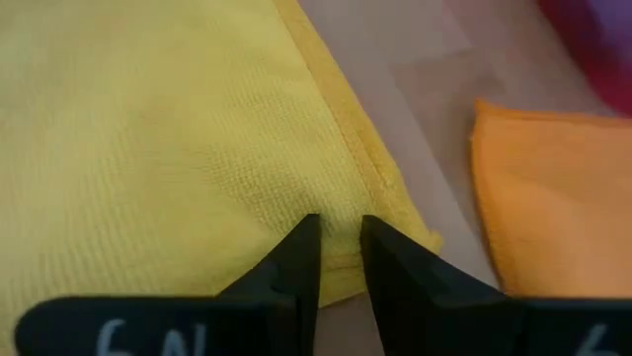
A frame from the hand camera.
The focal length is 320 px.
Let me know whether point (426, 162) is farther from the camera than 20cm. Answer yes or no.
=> no
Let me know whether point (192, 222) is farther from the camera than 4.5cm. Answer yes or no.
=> yes
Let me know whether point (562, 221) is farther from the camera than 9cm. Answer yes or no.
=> yes
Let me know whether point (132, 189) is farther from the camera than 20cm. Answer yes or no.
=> no
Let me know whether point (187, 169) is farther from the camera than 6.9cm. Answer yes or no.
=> yes
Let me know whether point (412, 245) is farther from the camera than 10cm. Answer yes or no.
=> no
